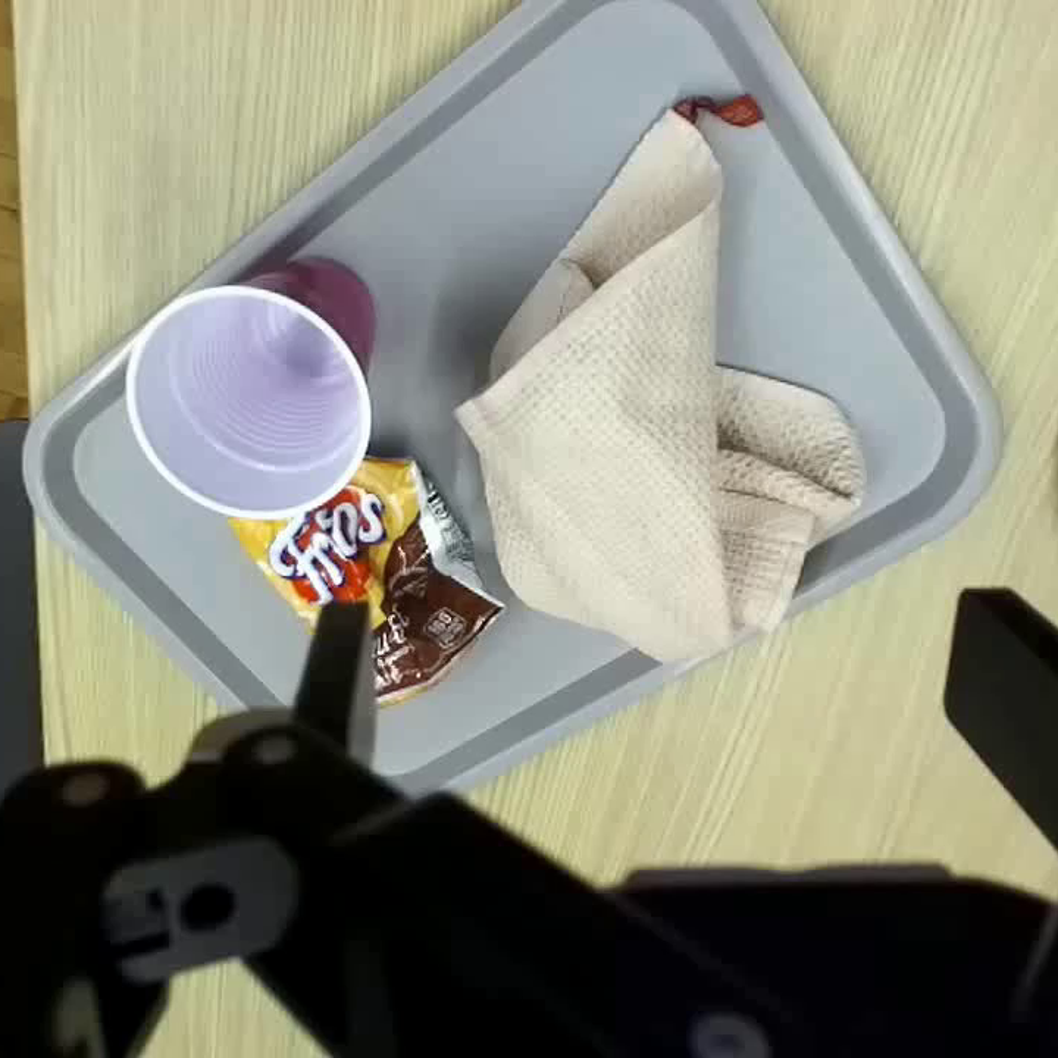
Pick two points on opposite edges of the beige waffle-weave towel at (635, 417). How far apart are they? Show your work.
Actual size ≈ 18.5 cm
Edge pixels: (557, 260), (743, 632)
Size in pixels = √((743 − 557)² + (632 − 260)²) = 416 px
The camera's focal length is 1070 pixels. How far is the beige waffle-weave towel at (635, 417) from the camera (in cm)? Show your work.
Depth = focal length × actual size ÷ size in pixels = 1070 × 18.5 ÷ 416 = 47.6 cm
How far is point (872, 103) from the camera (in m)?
0.444
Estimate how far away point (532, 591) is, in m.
0.509
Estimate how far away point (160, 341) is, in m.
0.406
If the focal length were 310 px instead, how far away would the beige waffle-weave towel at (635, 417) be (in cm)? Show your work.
Depth = focal length × actual size ÷ size in pixels = 310 × 18.5 ÷ 416 = 13.8 cm
